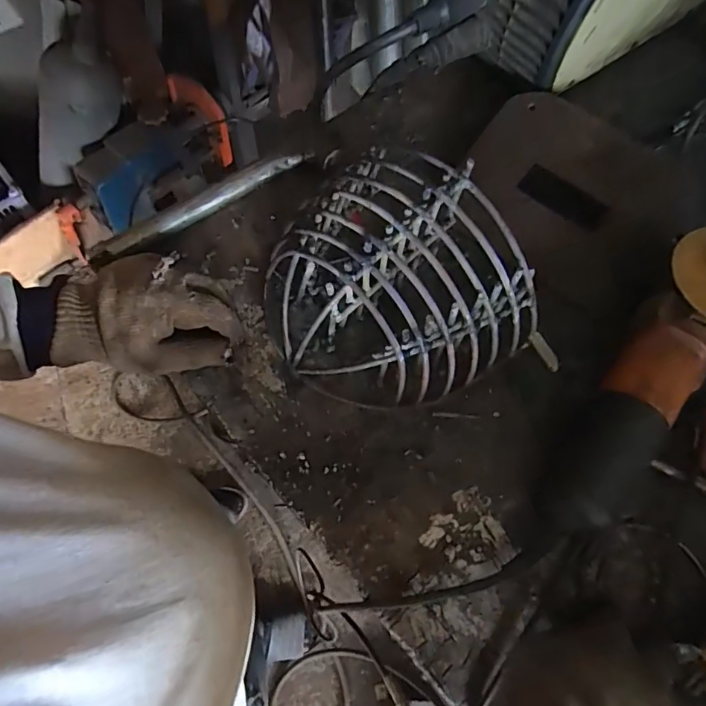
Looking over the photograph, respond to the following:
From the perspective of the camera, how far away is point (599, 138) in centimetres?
50.9

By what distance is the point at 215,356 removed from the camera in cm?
39.8

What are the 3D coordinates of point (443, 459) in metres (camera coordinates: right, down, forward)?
(0.077, 0.091, 0.420)

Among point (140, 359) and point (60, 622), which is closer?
point (60, 622)

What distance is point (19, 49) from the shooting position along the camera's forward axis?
133.7 centimetres

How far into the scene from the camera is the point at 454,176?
0.379 m

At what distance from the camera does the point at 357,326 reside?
0.457 meters

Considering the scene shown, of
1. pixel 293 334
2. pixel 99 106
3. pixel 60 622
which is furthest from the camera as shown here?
pixel 99 106

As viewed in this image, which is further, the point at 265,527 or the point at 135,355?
the point at 265,527

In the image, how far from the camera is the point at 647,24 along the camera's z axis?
57.9cm

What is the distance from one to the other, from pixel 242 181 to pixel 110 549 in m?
0.343

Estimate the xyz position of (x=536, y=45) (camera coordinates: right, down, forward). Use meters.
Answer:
(0.190, -0.318, 0.510)

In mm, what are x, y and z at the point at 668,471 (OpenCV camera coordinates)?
(266, 100, 415)

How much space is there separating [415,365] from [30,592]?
0.303 metres

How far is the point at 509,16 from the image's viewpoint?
0.512 metres

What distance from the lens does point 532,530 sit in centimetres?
40.2

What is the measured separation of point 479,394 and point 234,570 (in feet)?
0.817

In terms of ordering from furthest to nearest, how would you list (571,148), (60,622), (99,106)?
(99,106) > (571,148) > (60,622)

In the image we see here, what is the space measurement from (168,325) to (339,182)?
18.5cm

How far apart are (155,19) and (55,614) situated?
137.6 cm

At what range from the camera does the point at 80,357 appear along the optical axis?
379 millimetres

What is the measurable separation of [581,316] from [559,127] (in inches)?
7.78

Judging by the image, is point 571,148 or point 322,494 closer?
point 322,494
